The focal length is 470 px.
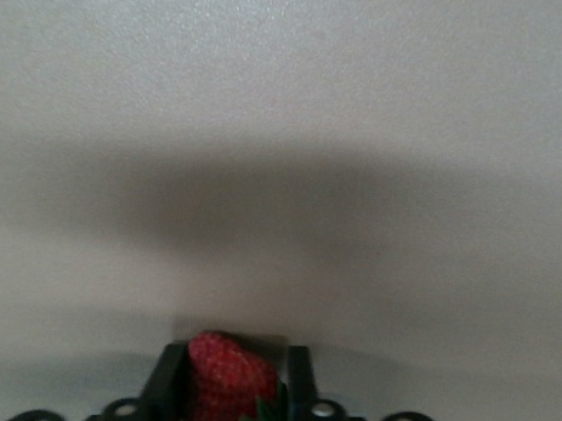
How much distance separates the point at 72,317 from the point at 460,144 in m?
0.135

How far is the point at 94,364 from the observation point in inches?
6.14

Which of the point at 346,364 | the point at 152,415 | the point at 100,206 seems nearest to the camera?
the point at 152,415

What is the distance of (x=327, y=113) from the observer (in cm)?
14.0

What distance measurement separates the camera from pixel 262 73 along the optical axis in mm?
135

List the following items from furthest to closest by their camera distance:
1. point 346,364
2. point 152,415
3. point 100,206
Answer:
point 346,364, point 100,206, point 152,415

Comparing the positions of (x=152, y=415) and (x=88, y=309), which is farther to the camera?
(x=88, y=309)

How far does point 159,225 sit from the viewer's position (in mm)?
145

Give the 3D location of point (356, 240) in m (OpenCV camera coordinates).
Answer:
(0.024, 0.010, 0.151)

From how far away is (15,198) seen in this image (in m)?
0.140

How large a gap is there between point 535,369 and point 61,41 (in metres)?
0.188

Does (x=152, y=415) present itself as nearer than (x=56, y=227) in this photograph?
Yes

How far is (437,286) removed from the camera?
0.157 metres

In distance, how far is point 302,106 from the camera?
0.455 feet

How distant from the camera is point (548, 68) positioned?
14.1cm

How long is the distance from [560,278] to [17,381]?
185 mm

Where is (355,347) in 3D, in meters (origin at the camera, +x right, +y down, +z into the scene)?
(0.025, 0.046, 0.161)

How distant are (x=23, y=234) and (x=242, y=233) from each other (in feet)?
0.222

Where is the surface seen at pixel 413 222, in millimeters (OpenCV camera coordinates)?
(42, 4, 151)

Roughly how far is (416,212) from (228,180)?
6.0cm

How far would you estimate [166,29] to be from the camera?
130mm

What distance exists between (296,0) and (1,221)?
0.110m

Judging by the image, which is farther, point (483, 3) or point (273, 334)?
point (273, 334)
